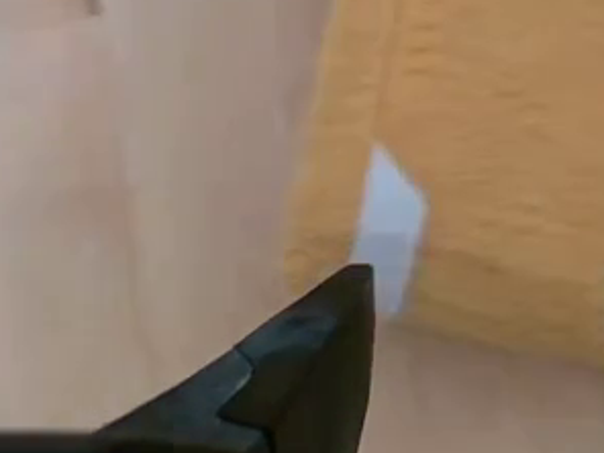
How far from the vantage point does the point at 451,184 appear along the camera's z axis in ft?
0.441

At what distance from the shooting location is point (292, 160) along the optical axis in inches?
7.02

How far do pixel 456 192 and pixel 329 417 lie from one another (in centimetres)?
6.9

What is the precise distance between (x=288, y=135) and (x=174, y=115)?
3.0 cm

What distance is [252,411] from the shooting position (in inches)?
2.50

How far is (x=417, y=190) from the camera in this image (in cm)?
13.4

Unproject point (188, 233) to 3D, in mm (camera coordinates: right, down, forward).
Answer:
(-28, 2, 179)

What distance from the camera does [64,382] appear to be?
0.177 m

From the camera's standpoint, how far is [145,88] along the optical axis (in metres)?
0.183

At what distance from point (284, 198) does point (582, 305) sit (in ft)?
0.265

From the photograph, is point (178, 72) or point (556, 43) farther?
point (178, 72)

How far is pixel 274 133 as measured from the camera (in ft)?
0.588

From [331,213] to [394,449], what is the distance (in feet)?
0.234

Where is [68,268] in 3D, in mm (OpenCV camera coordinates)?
(-57, 10, 180)

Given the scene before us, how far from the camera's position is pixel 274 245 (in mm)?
176

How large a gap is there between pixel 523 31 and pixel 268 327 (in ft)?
0.312

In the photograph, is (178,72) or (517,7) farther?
(178,72)

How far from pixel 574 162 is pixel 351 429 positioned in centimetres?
7.9

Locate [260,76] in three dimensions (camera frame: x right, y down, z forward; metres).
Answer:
(-0.010, -0.040, 0.181)

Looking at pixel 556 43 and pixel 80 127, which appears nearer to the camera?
pixel 556 43

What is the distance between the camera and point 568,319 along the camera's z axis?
0.437 feet
